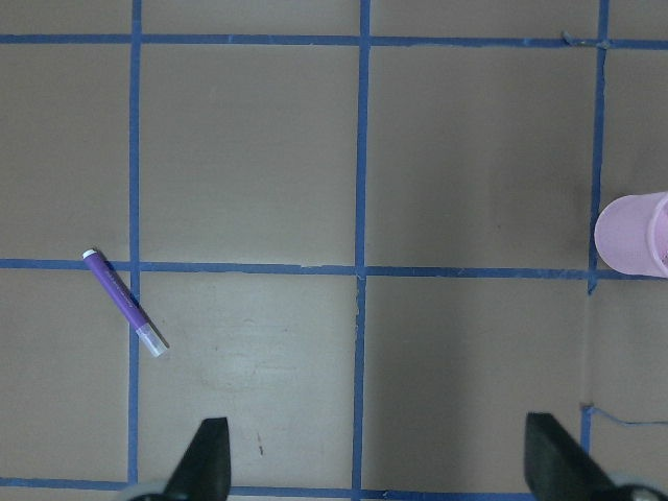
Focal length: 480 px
How far off is the purple pen at [119, 296] from the point at [338, 19]?
Answer:
37.3 cm
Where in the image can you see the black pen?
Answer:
Not in the image
